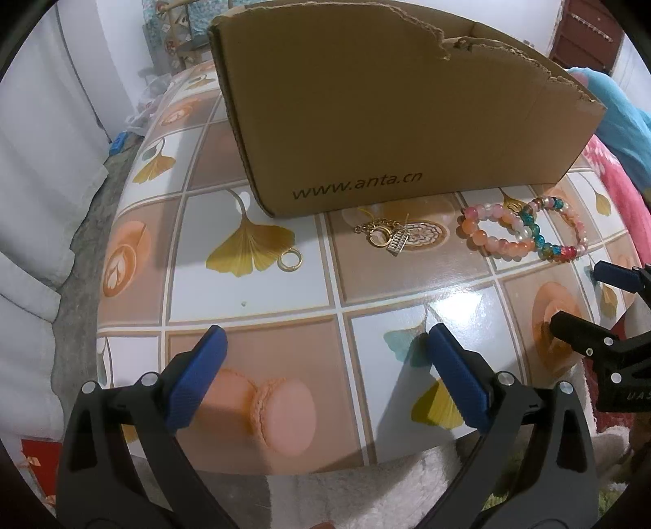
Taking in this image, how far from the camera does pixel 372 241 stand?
0.452ft

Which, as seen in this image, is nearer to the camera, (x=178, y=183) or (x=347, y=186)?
(x=347, y=186)

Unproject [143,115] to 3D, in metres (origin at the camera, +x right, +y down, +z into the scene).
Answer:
(-0.954, -0.747, 0.867)

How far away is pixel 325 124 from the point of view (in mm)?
95

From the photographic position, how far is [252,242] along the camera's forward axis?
5.42 inches

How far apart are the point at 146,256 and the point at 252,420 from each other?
11.9 centimetres

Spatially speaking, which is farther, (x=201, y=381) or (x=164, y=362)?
(x=164, y=362)

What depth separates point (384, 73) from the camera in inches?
3.04

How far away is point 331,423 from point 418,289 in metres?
0.08

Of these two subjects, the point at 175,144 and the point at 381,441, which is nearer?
the point at 381,441

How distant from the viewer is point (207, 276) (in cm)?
12.7

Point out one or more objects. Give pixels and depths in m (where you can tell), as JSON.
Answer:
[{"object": "brown cardboard box", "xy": [390, 106], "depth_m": 0.092}, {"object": "gold ring", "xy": [290, 259]}, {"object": "gold chain charm", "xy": [384, 237]}]

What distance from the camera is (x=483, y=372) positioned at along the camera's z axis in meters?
0.07

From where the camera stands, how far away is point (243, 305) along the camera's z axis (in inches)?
4.72

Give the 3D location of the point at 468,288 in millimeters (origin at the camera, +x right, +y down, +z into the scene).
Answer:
(79, 16, 124)

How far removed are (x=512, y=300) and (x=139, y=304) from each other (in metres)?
0.22

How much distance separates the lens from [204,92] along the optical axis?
24.4 cm

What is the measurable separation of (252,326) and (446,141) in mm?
141
